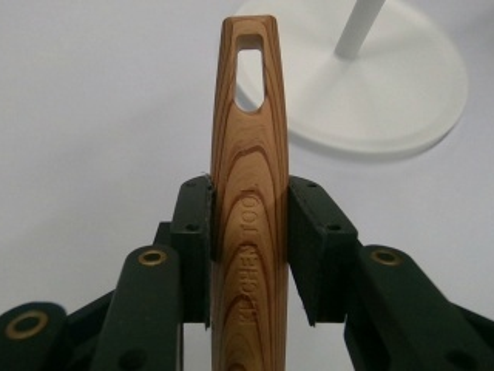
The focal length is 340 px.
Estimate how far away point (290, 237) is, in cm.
9.3
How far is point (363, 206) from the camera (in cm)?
22.2
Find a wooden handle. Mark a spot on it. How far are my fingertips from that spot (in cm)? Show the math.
Where the fingertips would meet: at (243, 204), depth ≈ 11.2 cm
Wooden handle: at (249, 192), depth ≈ 9.2 cm
Ahead = object depth - fingertip depth = 9.2 - 11.2 = -2.0 cm
Right of the fingertips ≈ 0.0 cm
Down from the fingertips ≈ -0.5 cm
Distance = sqrt(ahead^2 + right^2 + down^2) = sqrt((-2.0)^2 + 0.0^2 + (-0.5)^2) = 2.1 cm
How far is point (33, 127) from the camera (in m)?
0.241
